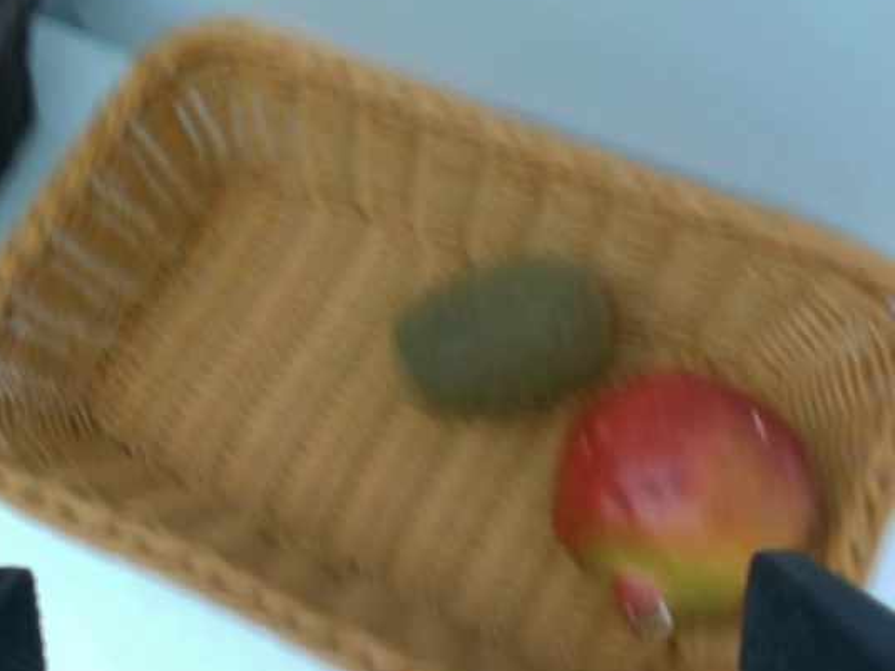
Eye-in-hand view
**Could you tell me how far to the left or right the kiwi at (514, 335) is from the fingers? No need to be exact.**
5 cm to the right

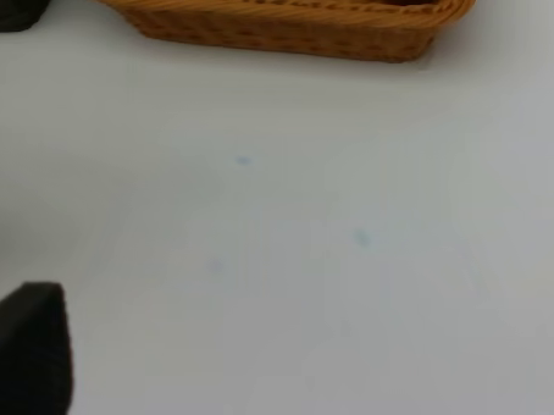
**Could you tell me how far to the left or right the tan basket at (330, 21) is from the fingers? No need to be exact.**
2 cm to the right

